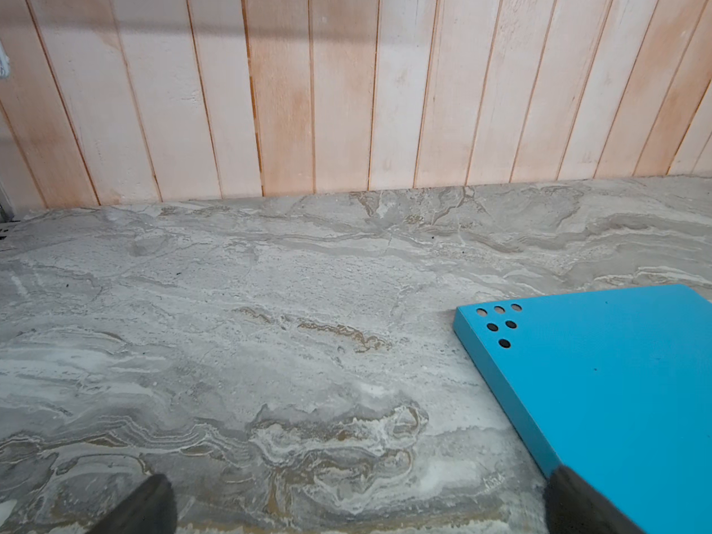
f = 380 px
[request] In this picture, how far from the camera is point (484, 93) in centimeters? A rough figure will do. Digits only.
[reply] 48
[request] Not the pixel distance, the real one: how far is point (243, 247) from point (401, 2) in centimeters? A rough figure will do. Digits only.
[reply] 30
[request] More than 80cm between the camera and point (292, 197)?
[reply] nope
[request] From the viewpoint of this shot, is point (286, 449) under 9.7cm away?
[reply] nope
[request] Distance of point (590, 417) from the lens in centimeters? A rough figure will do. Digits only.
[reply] 22
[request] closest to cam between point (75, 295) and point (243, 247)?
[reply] point (75, 295)
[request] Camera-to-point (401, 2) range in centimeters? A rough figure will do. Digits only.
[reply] 41
